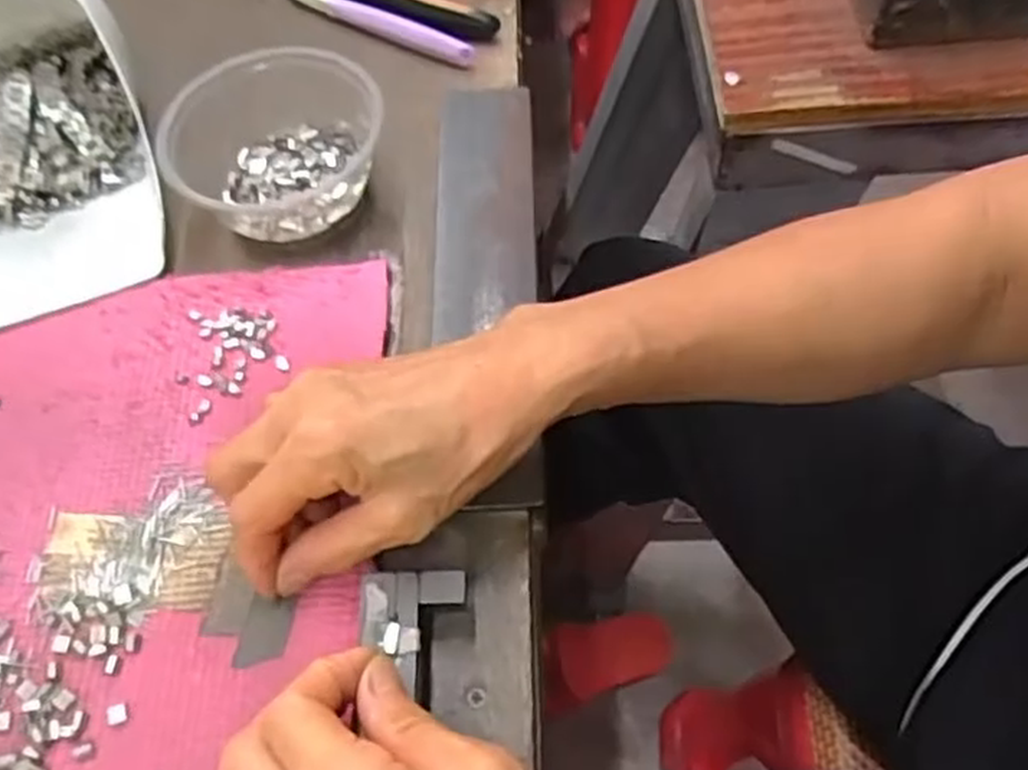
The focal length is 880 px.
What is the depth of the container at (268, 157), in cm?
44.2
